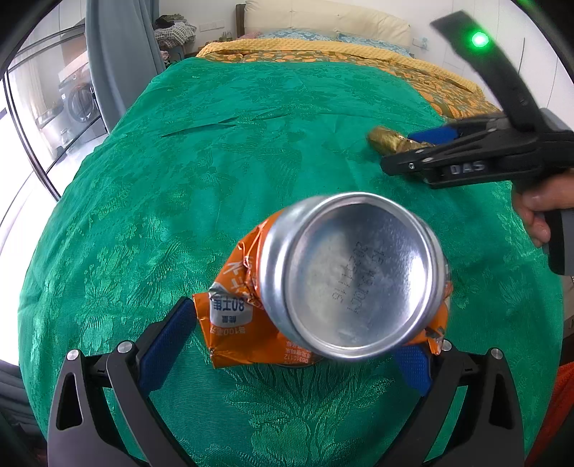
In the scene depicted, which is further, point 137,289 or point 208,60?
point 208,60

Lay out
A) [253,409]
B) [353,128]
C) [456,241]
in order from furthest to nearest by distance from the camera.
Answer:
[353,128], [456,241], [253,409]

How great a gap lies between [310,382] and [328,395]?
0.036ft

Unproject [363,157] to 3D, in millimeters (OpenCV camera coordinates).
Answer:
(73, -79, 193)

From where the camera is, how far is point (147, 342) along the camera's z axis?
0.216ft

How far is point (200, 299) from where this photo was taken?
86 millimetres

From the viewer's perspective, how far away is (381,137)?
184 mm

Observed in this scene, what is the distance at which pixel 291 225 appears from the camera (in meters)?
0.06

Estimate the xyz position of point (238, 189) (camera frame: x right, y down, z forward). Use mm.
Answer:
(-38, -38, 161)

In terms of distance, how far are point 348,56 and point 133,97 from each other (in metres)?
1.42

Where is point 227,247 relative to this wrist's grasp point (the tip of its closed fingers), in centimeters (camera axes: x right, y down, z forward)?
(-3.7, -3.0, 0.0)

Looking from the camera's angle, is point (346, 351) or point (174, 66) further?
point (174, 66)

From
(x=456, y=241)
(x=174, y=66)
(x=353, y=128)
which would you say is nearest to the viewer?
(x=456, y=241)

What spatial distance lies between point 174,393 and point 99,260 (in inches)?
4.46

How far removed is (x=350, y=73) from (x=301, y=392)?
24.00 inches

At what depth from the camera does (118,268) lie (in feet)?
0.39

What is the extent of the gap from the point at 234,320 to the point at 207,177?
0.13m

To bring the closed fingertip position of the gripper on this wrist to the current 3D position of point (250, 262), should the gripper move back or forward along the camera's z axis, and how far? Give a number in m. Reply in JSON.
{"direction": "back", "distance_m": 0.055}

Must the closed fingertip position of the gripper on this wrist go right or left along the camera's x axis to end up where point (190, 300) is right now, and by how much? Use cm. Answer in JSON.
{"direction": "left", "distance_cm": 4.8}

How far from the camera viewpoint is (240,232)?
0.14m

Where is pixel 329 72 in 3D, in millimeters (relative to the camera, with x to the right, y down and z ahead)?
(97, -395, 402)

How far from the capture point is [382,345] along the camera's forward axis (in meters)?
0.06

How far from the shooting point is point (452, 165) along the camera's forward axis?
0.10m

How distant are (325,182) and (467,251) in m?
0.13

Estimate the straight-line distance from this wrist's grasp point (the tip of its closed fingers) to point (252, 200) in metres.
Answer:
0.07

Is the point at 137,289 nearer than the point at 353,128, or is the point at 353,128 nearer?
the point at 137,289

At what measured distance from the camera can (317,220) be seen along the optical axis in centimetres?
6.1
